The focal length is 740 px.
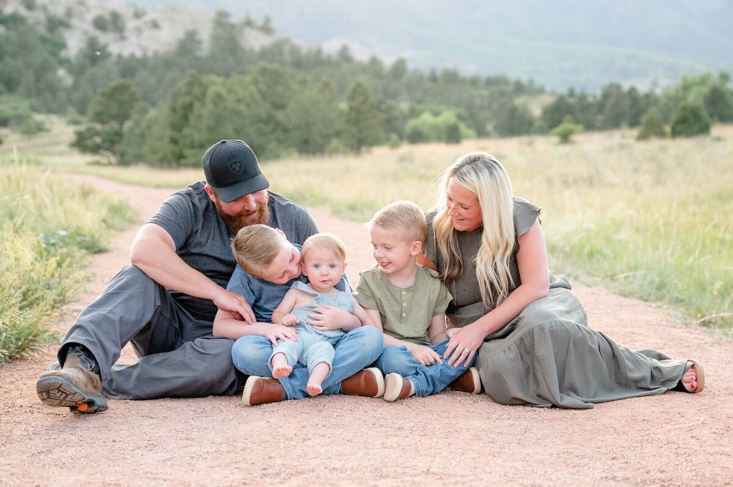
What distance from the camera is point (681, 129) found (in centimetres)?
3069

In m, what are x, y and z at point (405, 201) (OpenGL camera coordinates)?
(0.23, 0.25, -4.40)

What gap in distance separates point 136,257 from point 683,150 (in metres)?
21.7

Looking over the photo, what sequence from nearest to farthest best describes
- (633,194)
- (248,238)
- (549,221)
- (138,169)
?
(248,238) < (549,221) < (633,194) < (138,169)

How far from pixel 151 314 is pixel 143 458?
3.65 ft

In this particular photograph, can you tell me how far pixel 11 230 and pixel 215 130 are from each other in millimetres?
28115

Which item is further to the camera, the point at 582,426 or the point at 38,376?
the point at 38,376

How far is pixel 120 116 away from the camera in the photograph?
5272 centimetres

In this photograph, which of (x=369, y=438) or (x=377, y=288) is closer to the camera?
(x=369, y=438)

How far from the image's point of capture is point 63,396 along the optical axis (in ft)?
11.3

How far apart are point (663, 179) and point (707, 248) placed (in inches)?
315

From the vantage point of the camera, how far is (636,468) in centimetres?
304

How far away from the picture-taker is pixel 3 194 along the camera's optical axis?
10367mm

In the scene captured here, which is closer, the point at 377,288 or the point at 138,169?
the point at 377,288

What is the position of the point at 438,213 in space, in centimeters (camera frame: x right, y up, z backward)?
(44, 18, -448)

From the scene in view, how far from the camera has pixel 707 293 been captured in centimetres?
689

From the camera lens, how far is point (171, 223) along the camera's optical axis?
4.30m

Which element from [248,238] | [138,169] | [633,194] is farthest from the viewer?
[138,169]

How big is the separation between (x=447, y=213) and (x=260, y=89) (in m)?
38.2

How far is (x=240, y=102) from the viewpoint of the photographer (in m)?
36.3

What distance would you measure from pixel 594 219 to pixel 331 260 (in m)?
7.04

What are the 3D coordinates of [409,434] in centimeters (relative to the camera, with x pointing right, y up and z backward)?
(20, -89, -346)

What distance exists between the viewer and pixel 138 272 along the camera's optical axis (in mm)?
4113
